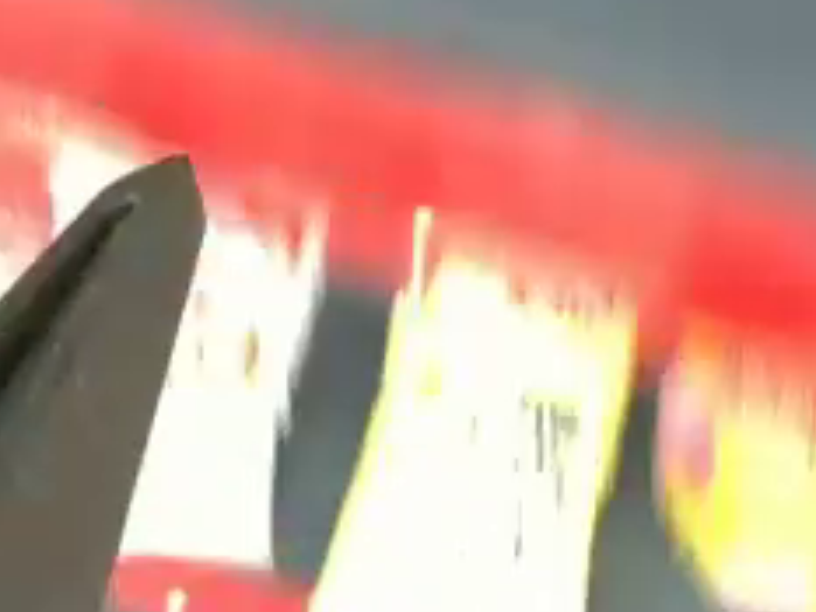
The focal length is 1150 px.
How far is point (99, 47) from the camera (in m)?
0.263
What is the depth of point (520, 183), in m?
0.252
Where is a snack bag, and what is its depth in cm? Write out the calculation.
Position in the image: (450, 599)
Opposite edges: (368, 439), (601, 503)
Span in the image = √((601 − 368)² + (503 − 439)²) = 242 px
True span ≈ 13.2 cm
Distance = focal length × true span ÷ span in the image = 1150 × 13.2 ÷ 242 = 62.7 cm
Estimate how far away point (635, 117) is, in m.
0.249
